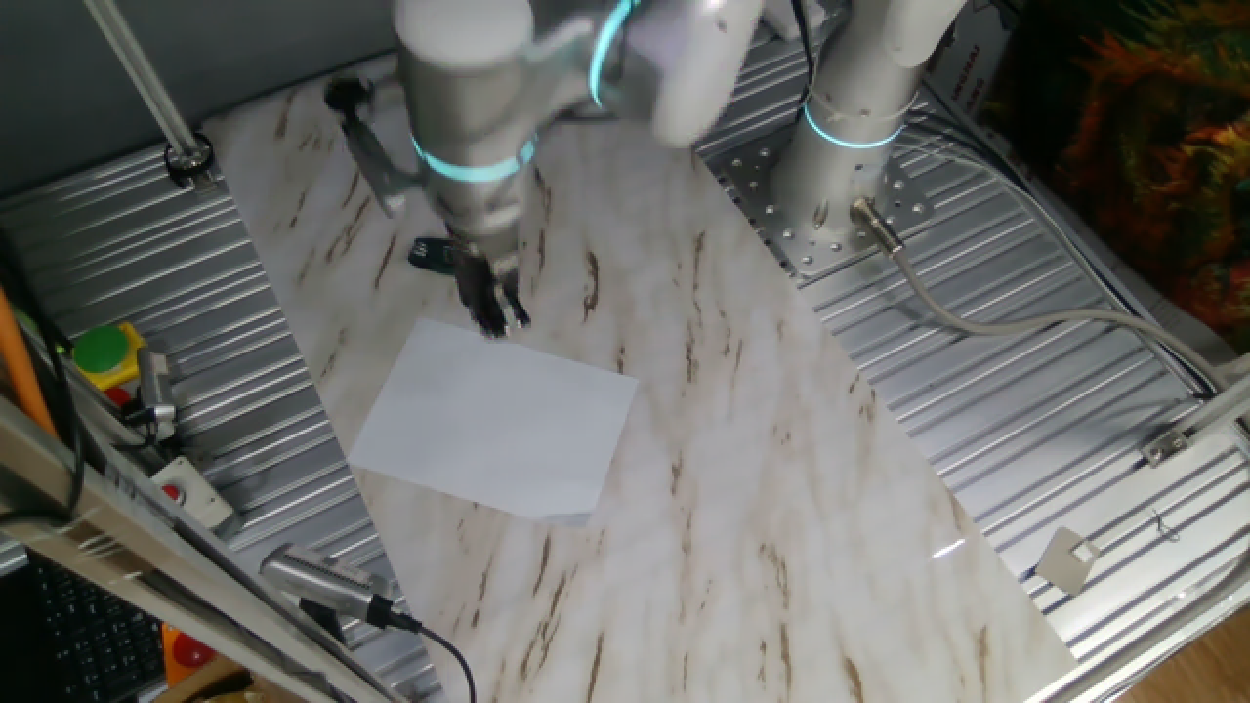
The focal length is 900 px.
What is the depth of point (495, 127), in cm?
67.3
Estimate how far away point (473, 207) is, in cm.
74.9
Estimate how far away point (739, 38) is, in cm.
66.3
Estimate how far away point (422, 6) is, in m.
0.582
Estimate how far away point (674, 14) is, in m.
0.651
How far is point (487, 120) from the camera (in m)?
0.663
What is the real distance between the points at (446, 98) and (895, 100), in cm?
58.9
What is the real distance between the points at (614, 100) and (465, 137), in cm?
11.8
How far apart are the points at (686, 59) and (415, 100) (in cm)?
20.1
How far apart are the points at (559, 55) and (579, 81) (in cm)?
3.6
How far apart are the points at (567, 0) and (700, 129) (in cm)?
14.0
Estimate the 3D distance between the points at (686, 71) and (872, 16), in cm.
37.1
